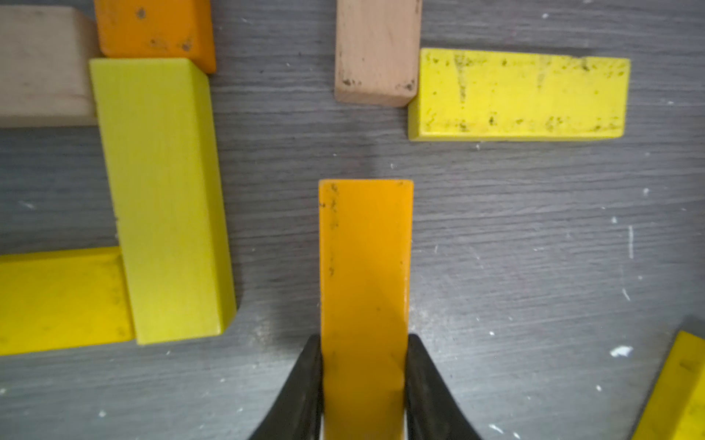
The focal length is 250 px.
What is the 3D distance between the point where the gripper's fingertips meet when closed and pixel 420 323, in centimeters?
3.5

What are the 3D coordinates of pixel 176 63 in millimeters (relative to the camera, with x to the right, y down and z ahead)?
(-58, -44, 78)

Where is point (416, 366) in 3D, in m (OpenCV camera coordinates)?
(0.018, 0.045, 0.075)

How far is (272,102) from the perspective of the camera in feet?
0.315

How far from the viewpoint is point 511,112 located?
9.5 centimetres

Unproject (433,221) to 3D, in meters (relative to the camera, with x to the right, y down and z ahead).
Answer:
(0.034, 0.004, 0.111)

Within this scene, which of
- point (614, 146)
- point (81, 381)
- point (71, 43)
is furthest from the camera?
point (614, 146)

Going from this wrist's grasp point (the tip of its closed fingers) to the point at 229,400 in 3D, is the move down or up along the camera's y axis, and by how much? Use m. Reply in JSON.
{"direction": "down", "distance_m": 0.027}

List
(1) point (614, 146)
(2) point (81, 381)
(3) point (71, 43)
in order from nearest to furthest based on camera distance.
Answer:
(3) point (71, 43) < (2) point (81, 381) < (1) point (614, 146)

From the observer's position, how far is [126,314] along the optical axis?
8.4 cm

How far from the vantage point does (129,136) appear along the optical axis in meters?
0.078

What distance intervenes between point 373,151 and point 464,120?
0.036m

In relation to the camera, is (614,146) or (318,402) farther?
(614,146)

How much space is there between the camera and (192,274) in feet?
0.282

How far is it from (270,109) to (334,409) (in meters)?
0.102

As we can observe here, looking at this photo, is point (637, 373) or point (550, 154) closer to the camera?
point (550, 154)

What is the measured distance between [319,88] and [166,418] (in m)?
0.144

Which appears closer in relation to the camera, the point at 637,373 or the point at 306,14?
the point at 306,14

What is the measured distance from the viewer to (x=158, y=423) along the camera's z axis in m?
0.104

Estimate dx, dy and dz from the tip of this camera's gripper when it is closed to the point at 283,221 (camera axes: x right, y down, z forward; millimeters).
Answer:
(-31, -47, 7)

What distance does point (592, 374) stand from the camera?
13.4 centimetres

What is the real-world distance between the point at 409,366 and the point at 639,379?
0.526 ft

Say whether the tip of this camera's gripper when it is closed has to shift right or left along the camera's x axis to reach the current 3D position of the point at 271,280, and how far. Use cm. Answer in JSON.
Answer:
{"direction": "left", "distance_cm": 3.7}

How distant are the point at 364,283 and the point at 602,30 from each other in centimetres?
15.2

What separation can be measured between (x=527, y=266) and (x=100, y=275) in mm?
173

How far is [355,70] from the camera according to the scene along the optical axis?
8.6 cm

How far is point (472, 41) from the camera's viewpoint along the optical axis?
104 millimetres
